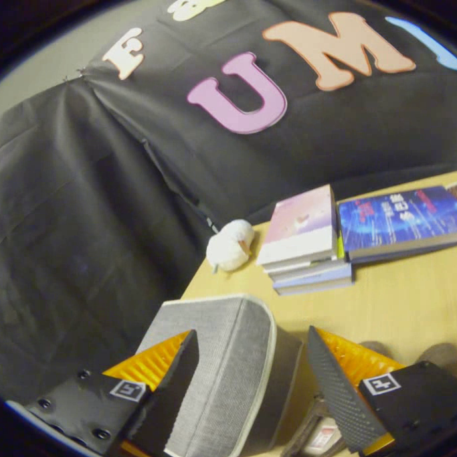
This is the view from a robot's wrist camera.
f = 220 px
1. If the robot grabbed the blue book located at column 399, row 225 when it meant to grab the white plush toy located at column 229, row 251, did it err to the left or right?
Right
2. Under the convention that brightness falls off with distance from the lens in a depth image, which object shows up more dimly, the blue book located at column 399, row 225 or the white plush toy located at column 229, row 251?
The white plush toy
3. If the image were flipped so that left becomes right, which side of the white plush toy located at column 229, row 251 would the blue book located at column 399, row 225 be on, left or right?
Left
